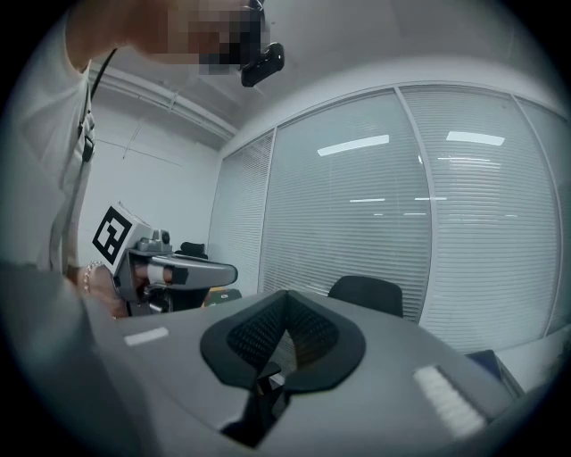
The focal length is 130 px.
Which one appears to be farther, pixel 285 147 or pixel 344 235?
pixel 285 147

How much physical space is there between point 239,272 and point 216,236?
2.133 feet

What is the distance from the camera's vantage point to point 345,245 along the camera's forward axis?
69.1 centimetres

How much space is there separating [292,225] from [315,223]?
6.80 inches

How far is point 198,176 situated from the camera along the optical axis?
68.63 inches

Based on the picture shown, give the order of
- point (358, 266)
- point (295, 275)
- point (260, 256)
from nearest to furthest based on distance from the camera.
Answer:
point (358, 266) < point (295, 275) < point (260, 256)

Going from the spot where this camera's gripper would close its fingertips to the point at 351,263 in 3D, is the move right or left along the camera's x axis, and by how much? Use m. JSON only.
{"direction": "right", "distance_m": 0.350}

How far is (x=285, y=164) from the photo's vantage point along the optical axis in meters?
1.03

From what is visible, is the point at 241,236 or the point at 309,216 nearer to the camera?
the point at 309,216

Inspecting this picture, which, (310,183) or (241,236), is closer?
(310,183)

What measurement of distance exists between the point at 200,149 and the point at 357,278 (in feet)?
8.19

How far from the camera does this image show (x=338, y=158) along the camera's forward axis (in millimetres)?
774

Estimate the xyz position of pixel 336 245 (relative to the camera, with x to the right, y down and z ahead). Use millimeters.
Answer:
(283, 110, 723)

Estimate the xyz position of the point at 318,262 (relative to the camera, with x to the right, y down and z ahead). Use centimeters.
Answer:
(19.0, 22.3, 77.4)

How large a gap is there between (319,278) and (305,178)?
669 millimetres

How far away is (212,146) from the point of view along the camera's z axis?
1.88 meters

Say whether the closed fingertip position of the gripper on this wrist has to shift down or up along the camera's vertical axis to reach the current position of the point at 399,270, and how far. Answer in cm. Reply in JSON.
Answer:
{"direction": "down", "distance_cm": 16.1}

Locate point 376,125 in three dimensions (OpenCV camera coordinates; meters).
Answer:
(0.562, -0.621, 0.626)

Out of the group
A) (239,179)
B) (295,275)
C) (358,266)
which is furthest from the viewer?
(239,179)

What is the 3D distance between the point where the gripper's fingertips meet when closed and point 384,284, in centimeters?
57.3

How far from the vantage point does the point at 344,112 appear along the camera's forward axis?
30.20 inches

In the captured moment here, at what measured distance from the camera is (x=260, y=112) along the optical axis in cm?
142.2

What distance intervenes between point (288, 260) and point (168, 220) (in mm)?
1698

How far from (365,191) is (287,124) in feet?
3.19

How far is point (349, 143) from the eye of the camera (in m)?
0.74

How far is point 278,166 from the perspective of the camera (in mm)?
1079

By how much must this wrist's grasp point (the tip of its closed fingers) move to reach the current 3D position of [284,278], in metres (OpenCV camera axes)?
(-0.008, 0.314, 0.796)
